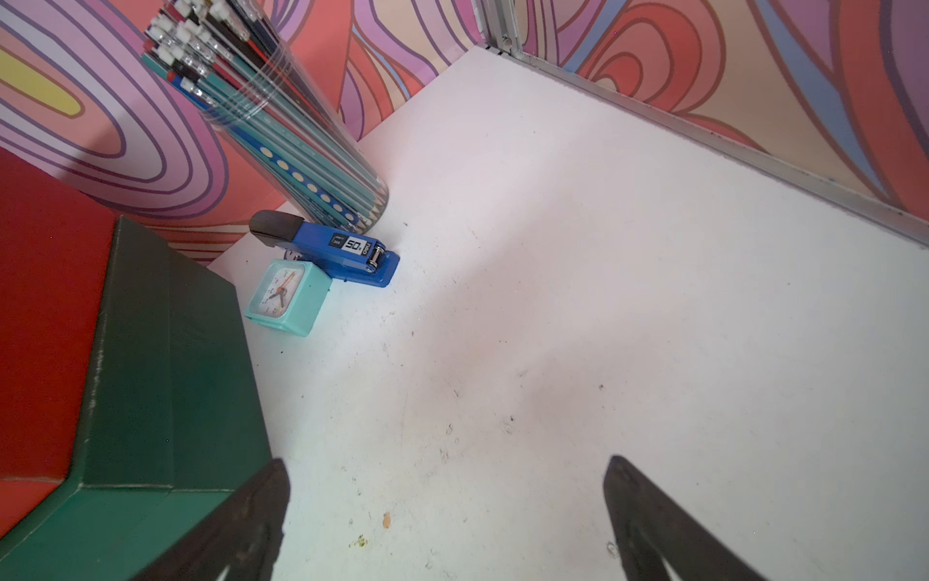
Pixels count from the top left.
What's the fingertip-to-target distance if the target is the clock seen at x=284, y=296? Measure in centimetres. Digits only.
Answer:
25.5
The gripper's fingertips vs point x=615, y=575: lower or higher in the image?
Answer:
higher
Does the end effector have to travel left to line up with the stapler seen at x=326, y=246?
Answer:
yep
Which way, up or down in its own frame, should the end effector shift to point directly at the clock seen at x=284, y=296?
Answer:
down
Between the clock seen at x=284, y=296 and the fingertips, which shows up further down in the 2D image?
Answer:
the fingertips
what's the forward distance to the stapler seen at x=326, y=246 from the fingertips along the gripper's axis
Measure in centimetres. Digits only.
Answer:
20.6
